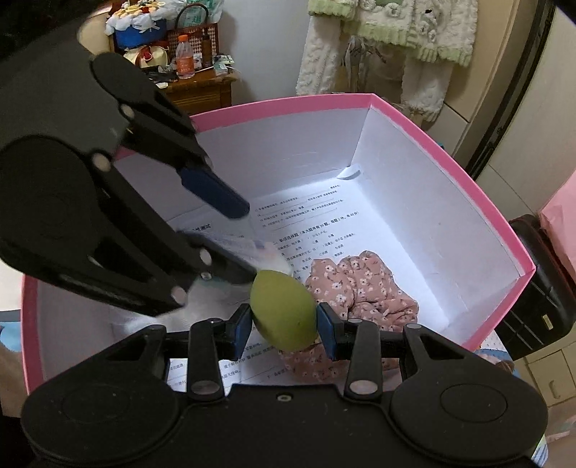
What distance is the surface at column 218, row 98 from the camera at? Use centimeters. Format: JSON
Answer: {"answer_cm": 84.5}
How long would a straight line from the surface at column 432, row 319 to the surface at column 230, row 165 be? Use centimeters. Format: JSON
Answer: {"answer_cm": 22.4}
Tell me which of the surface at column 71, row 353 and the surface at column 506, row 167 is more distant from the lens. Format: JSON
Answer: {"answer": "surface at column 506, row 167"}
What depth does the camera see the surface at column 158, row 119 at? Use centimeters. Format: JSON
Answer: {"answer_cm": 13.1}
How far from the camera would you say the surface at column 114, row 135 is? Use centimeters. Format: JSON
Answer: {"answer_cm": 9.2}
